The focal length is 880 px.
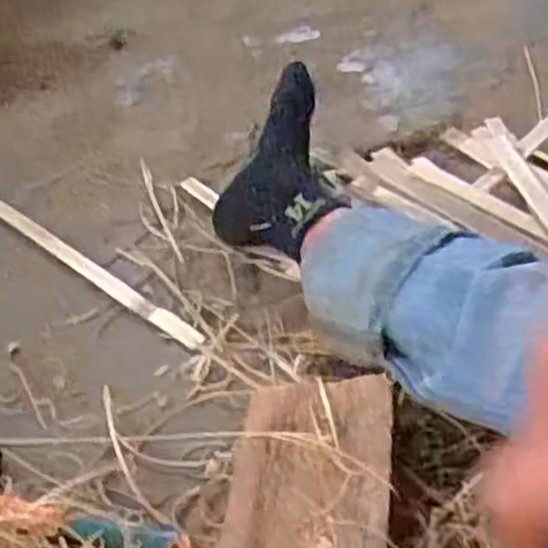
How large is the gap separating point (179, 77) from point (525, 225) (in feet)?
2.05

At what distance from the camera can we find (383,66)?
1.18m

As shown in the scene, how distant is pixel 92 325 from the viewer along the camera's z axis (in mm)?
835

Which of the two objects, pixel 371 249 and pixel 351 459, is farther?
pixel 371 249

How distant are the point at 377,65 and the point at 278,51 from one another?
167mm

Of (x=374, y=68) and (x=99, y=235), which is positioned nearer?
(x=99, y=235)

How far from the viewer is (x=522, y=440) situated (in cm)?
24.9

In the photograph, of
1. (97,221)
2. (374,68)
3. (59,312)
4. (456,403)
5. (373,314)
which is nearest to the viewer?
(456,403)

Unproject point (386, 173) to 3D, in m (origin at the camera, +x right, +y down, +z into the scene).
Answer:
(0.117, -0.105, 0.922)

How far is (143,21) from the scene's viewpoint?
4.245ft

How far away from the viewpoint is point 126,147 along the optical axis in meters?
1.07

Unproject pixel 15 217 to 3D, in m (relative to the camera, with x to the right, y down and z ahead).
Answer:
(-0.286, -0.063, 0.983)

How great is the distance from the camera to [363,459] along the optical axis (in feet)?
2.02

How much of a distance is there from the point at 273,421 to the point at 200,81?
73.2 centimetres

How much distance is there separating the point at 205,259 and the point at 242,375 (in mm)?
184

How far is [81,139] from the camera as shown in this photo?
110.0cm

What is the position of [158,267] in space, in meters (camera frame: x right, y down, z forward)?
(-0.118, -0.006, 0.901)

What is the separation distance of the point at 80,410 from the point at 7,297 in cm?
17.9

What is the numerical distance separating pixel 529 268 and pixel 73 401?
0.40m

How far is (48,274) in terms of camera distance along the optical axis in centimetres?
90.2

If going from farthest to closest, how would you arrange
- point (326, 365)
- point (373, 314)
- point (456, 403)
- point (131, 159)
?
point (131, 159)
point (326, 365)
point (373, 314)
point (456, 403)

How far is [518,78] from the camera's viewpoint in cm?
112.2
